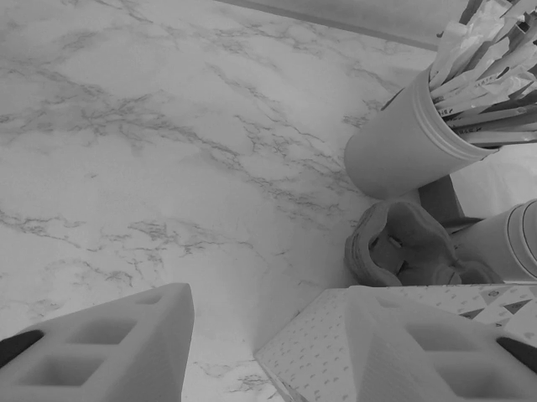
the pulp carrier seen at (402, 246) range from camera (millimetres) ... 385
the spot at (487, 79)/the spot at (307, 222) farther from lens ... spot at (307, 222)
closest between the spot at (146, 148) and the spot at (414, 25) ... spot at (146, 148)
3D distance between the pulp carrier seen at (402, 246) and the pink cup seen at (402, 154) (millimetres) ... 111
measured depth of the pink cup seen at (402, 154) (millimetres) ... 349
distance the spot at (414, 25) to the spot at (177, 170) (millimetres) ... 475
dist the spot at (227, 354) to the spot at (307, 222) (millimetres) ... 171
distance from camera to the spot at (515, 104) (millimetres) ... 254
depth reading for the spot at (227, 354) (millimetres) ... 329
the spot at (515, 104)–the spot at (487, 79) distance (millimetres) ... 38
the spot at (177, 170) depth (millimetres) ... 370
